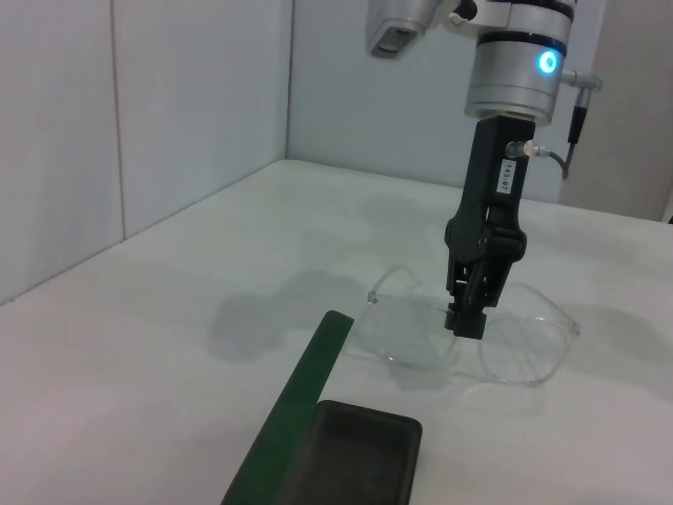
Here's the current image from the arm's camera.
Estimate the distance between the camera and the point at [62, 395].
Estimated at 39.9 centimetres.
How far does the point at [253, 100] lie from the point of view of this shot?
Close to 82.0 centimetres.
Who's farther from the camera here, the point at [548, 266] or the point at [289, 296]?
The point at [548, 266] lies farther out.
